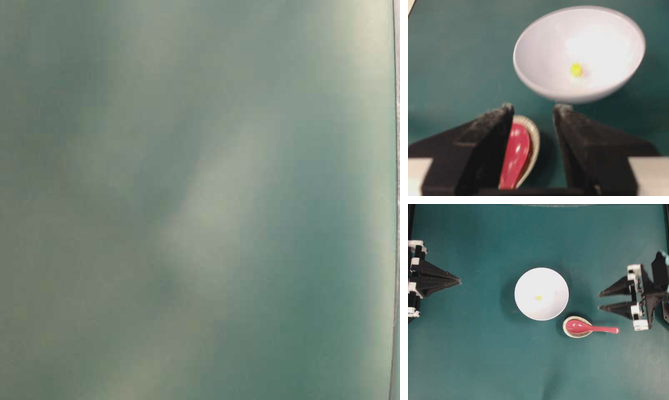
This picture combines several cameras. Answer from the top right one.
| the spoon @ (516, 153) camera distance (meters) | 0.293 |
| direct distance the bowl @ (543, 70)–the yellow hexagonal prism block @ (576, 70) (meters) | 0.045 |
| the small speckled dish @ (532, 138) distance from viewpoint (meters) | 0.301 |
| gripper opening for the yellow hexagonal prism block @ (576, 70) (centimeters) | 1.6 |
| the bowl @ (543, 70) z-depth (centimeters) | 35.8 |
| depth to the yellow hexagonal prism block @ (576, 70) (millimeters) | 350 |
